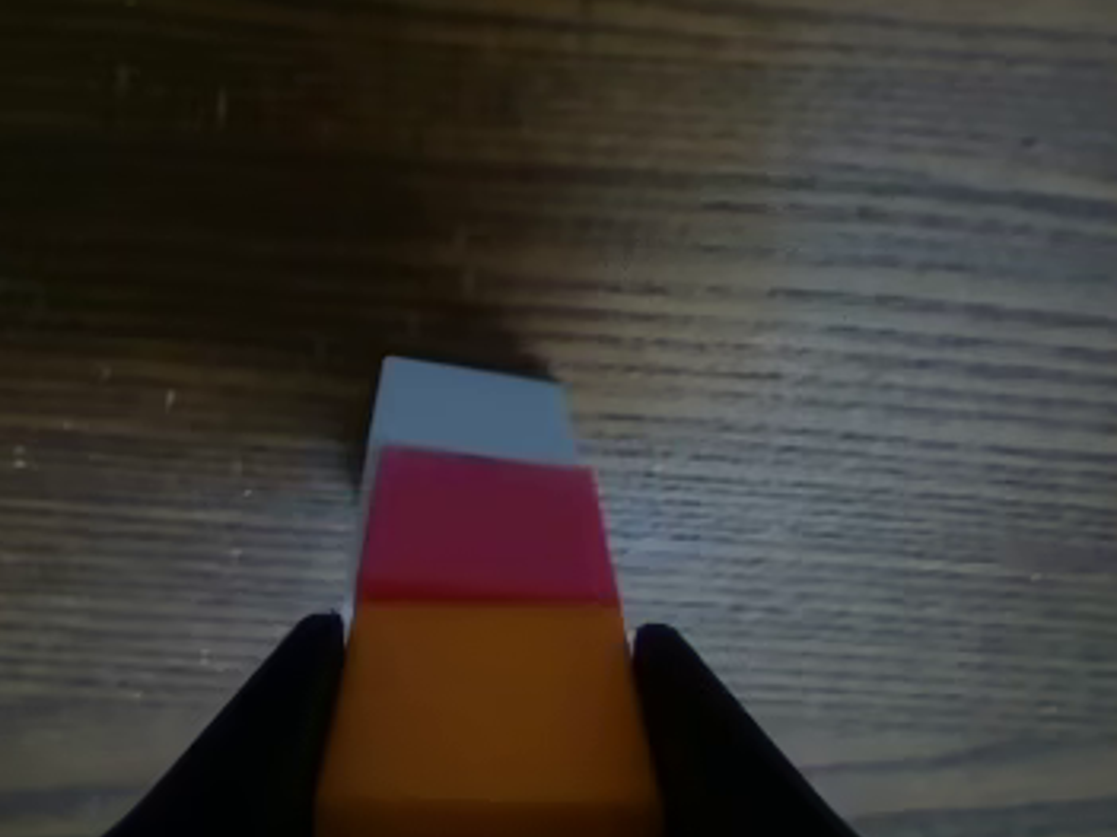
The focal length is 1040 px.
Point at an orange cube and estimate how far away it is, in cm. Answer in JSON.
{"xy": [485, 774], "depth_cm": 7.8}
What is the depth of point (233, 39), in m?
0.134
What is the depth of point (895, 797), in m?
0.173
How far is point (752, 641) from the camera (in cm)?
16.2
